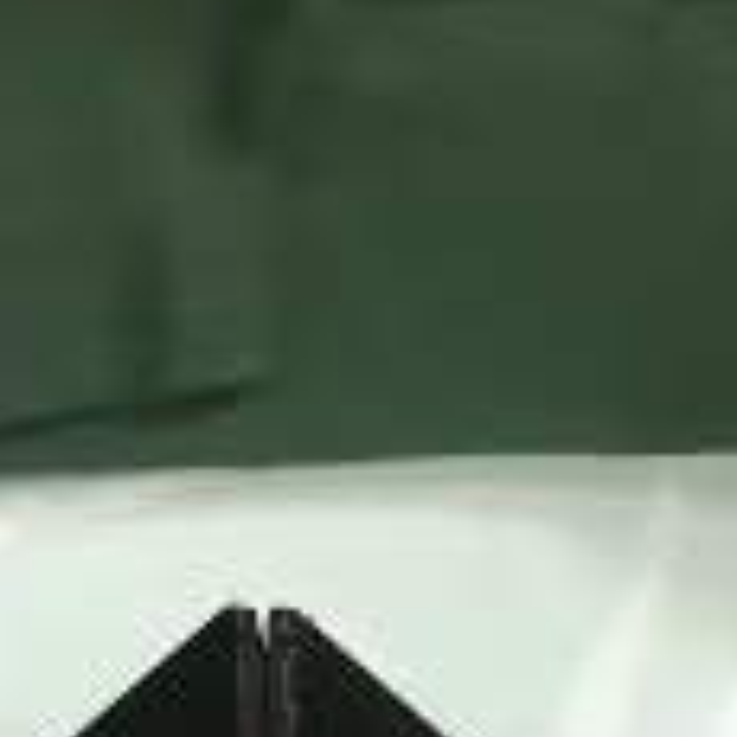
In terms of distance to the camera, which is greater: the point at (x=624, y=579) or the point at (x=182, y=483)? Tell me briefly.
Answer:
The point at (x=624, y=579).
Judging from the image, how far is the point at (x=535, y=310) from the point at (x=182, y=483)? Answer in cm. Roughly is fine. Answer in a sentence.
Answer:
My estimate is 9 cm.
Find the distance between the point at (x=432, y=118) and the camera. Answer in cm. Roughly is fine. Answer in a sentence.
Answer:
The camera is 32 cm from the point at (x=432, y=118).
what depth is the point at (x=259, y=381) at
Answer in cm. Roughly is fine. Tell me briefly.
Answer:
About 31 cm from the camera.
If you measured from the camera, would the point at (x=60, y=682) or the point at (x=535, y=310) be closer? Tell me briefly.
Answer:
The point at (x=60, y=682).
